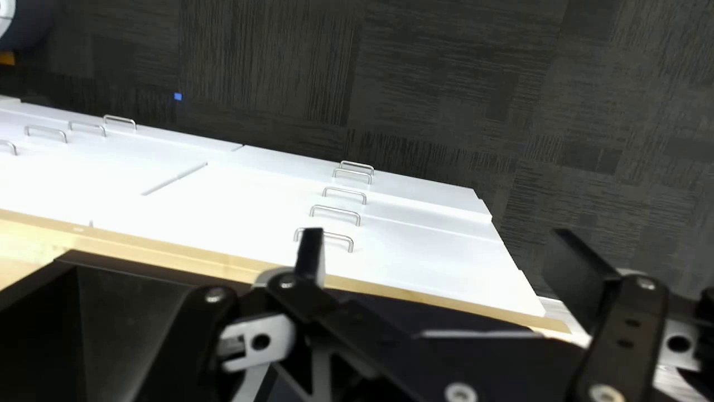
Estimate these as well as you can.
The countertop seen at <34, 245> lies at roughly 2.1 ft from the camera.
Relative to the camera, the spot at pixel <614, 130> sits at a depth of 4.5 ft.
The spot at pixel <446, 112> has a depth from the camera of 4.6 ft.
Relative to the camera, the spot at pixel <466, 190> sits at a depth of 4.4 ft.
The z-distance from the camera to the spot at pixel <367, 57> is 4.5 ft.
When the spot at pixel <221, 131> and the spot at pixel <589, 382> are compared by camera distance, the farther is the spot at pixel <221, 131>.
A straight line from the spot at pixel <367, 57> to the countertop seen at <34, 245> would be 3.5 ft long.
Measured from the camera, the spot at pixel <616, 23> is 4.2 ft away.
